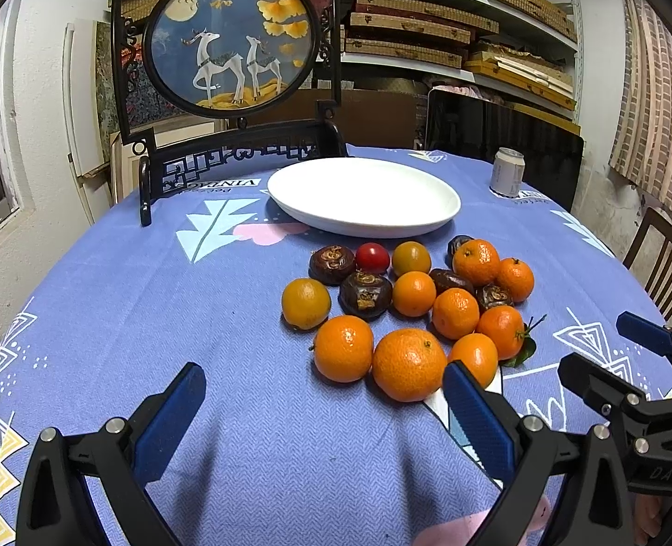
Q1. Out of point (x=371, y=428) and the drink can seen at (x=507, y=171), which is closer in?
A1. Point (x=371, y=428).

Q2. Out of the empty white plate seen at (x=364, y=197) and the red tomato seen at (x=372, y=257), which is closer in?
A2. The red tomato.

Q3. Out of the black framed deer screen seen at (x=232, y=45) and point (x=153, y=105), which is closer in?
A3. The black framed deer screen seen at (x=232, y=45).

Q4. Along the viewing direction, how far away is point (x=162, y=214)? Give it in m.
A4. Approximately 0.363 m.

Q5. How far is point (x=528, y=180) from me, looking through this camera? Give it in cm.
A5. Approximately 112.5 cm.

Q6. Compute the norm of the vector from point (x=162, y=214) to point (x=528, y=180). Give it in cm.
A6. Approximately 147.9 cm.

